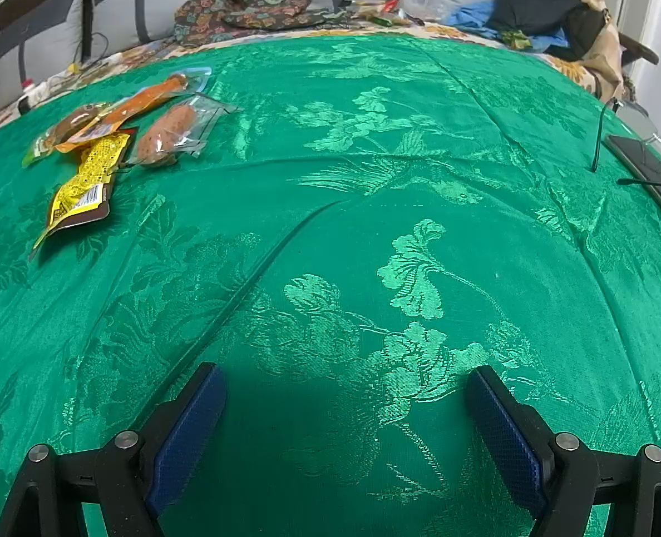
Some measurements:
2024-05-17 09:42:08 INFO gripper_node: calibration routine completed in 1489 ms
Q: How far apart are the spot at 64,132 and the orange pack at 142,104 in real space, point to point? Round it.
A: About 11 centimeters apart.
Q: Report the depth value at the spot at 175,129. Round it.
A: Estimated at 21 centimeters.
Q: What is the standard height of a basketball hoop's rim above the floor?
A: 10 feet (about 3.05 metres)
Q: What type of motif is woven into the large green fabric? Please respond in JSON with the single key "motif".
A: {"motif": "floral"}
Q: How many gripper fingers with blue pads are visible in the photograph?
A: Two gripper fingers
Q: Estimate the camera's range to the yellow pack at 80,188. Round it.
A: Somewhere near 18 centimeters.
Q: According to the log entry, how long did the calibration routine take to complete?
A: 1489 ms
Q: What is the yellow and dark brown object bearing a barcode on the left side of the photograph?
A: It is a sealed plastic packet with printed labelling.
